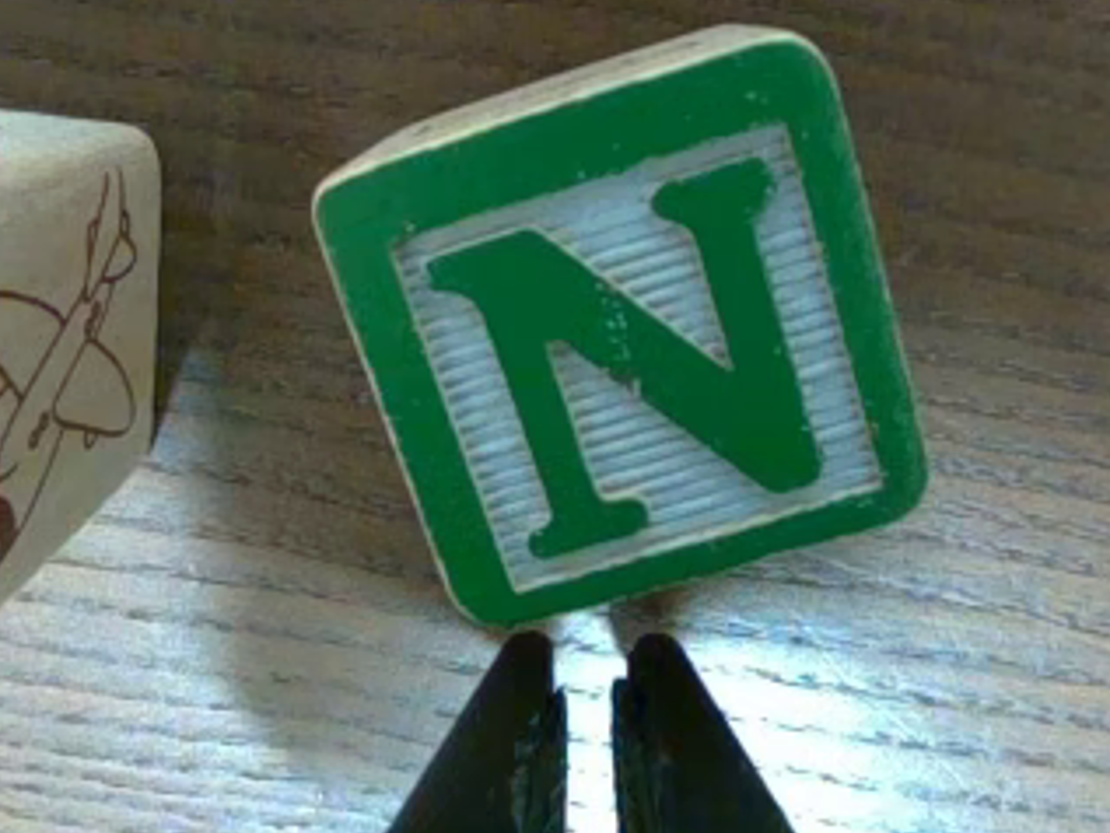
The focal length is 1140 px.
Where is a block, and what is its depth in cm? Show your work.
Pixel: (597, 243)
Edges: (381, 397), (878, 252)
Size in pixels = √((878 − 381)² + (397 − 252)²) = 518 px
True size ≈ 3.0 cm
Depth = focal length × true size ÷ size in pixels = 1140 × 3.0 ÷ 518 = 6.6 cm
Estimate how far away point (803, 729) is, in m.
0.10
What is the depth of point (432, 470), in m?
0.07
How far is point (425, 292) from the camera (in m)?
0.07
